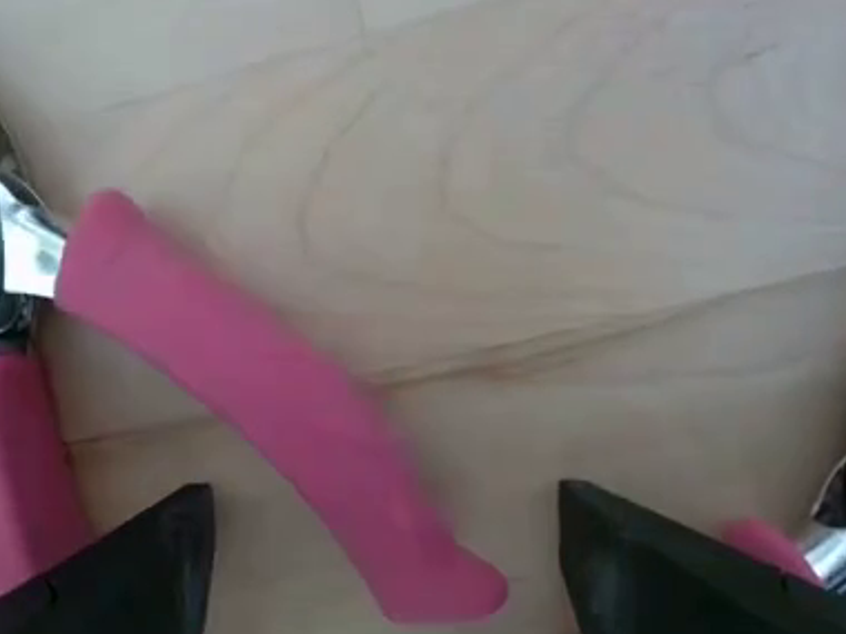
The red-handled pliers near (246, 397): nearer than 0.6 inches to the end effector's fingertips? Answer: No.
